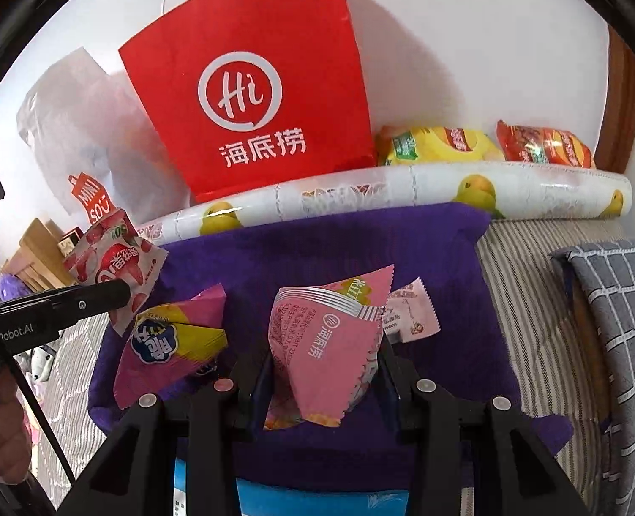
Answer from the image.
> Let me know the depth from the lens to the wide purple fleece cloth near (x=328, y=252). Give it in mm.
roughly 233 mm
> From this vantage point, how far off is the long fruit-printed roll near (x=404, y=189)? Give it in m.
roughly 0.212 m
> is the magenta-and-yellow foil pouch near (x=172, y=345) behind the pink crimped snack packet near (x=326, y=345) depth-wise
yes
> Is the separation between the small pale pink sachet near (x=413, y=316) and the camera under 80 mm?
no
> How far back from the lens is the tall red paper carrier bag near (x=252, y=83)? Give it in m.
roughly 0.190 m
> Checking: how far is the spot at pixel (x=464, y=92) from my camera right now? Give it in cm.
roughly 25.9 cm
